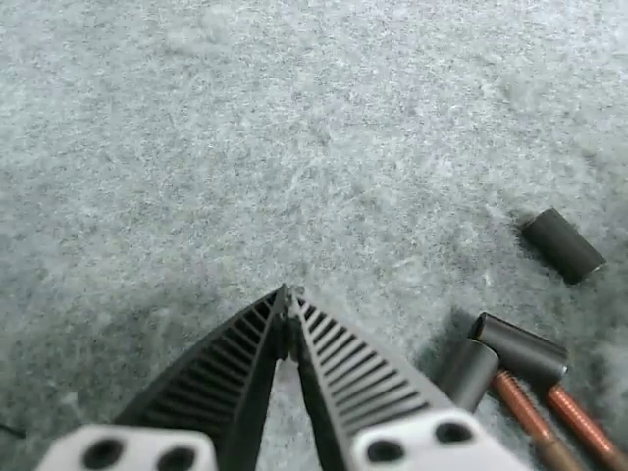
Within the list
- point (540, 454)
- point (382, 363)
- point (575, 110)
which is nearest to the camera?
point (382, 363)

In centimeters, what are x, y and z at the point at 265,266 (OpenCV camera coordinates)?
(-2.1, 1.3, 19.2)

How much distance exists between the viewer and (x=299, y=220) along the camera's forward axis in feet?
0.676

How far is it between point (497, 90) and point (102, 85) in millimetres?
226

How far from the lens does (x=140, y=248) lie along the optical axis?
192mm

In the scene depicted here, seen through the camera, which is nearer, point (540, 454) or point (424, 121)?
point (540, 454)

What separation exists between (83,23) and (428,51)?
0.214 meters

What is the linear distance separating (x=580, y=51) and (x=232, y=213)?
0.845 ft

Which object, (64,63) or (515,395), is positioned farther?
(64,63)

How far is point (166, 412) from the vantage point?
0.084 metres

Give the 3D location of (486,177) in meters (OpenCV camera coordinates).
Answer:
(0.089, -0.031, 0.229)

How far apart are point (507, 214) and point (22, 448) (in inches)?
8.74

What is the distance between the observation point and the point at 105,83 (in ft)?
0.801

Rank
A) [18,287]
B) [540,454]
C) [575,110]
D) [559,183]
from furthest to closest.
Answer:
[575,110] → [559,183] → [18,287] → [540,454]

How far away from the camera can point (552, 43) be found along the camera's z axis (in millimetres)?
295

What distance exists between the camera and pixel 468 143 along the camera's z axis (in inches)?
9.46

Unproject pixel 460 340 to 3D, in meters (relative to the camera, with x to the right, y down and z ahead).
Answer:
(0.058, 0.041, 0.175)

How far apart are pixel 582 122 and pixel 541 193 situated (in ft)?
0.220

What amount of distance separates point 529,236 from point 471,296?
0.142 feet

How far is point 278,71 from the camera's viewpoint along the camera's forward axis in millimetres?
260

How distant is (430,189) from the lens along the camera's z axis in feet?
0.727

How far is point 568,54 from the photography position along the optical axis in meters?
0.290

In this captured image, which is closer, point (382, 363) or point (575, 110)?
point (382, 363)
